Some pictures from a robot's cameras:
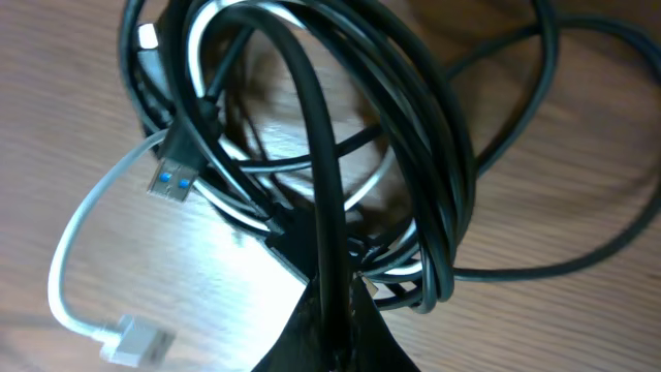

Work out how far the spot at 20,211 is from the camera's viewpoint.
174 mm
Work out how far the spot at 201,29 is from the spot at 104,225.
116 mm
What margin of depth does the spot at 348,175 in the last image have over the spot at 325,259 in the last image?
69 mm
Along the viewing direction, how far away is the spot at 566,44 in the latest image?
116 mm
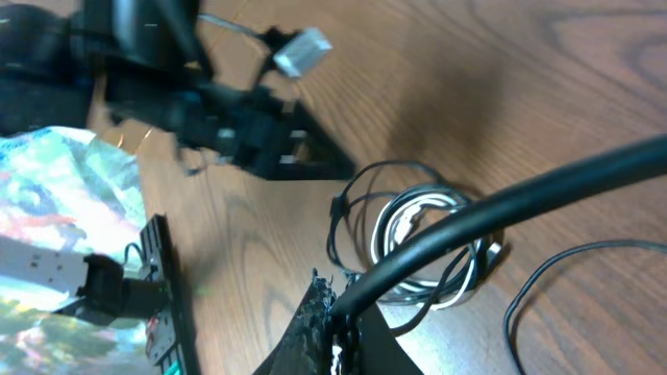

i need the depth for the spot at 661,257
244 mm
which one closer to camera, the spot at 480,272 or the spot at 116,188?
the spot at 480,272
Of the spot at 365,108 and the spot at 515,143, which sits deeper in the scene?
the spot at 365,108
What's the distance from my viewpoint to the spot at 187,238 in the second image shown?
635 mm
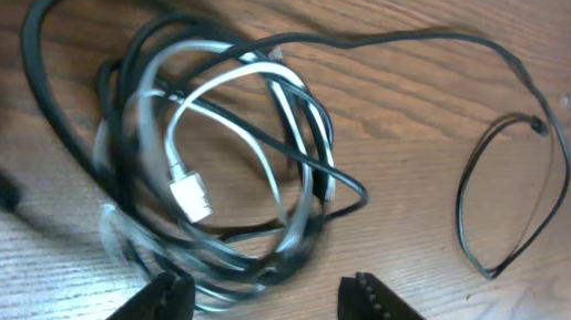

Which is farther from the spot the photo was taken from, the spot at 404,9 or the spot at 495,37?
the spot at 495,37
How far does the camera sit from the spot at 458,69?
305 mm
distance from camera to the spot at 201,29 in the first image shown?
117 mm
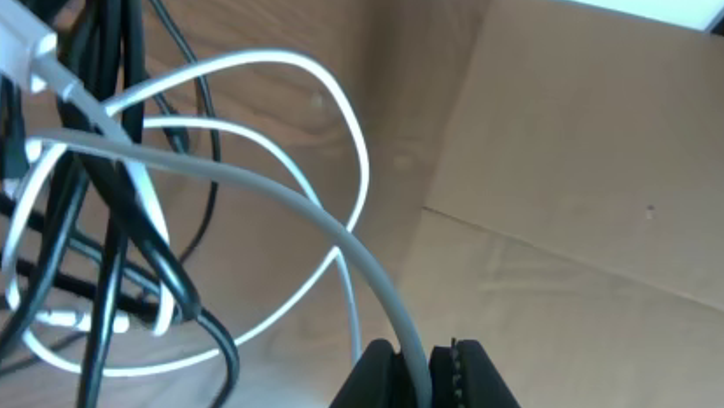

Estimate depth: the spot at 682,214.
849 mm
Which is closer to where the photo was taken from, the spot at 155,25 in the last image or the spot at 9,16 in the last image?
the spot at 9,16 in the last image
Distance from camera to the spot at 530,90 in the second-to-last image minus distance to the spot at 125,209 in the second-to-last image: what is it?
209 mm
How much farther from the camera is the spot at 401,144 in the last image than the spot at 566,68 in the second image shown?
446 mm
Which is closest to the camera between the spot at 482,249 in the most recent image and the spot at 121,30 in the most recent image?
the spot at 121,30 in the most recent image
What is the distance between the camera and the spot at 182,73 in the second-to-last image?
177 mm
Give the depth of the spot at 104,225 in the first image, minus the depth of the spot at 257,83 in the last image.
-236 mm
